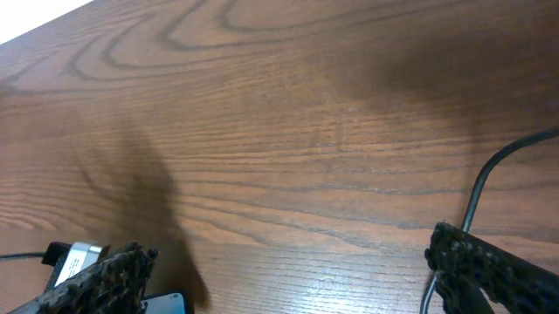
(1) Length of the straight line joining the surface at x=242, y=252 and the surface at x=144, y=90? Answer in cm.
Solution: 24.3
(2) Length of the straight line joining the surface at x=196, y=58 and the surface at x=487, y=69? Answer in cm.
Solution: 28.5
(3) Length of the straight line joining the surface at x=434, y=87 and the surface at x=458, y=268? Answer in cm.
Solution: 18.6
(4) Has the surface at x=162, y=255 got more than 50cm of space between it and the camera? (yes/no)
Solution: No
